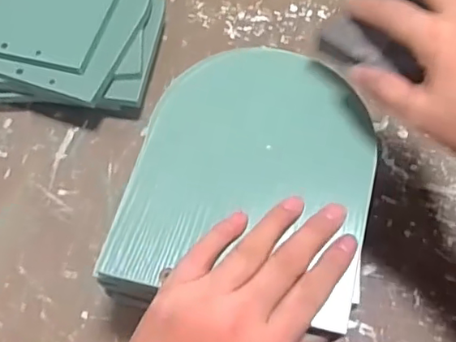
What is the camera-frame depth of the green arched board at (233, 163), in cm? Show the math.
Edge pixels: (197, 63), (152, 297)
Real size across the line of sight ≈ 15.2 cm
Size in the image = √((197 − 152)² + (297 − 63)²) = 238 px
Focal length ≈ 560 px
Distance from the camera = focal length × real size / size in the image = 560 × 15.2 / 238 = 35.8 cm
